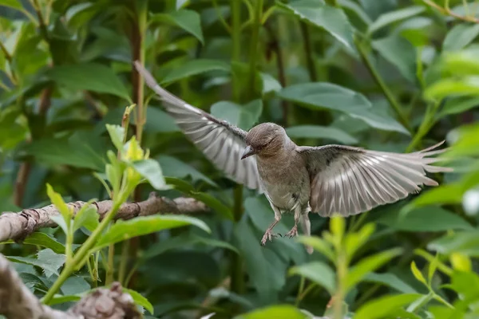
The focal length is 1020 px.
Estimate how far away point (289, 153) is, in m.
0.826
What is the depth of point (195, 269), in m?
0.915
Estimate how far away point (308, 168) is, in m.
0.825
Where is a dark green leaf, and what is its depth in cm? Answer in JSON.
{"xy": [338, 103], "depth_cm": 83.9}
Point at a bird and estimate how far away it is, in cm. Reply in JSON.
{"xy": [302, 166], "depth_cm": 82.3}
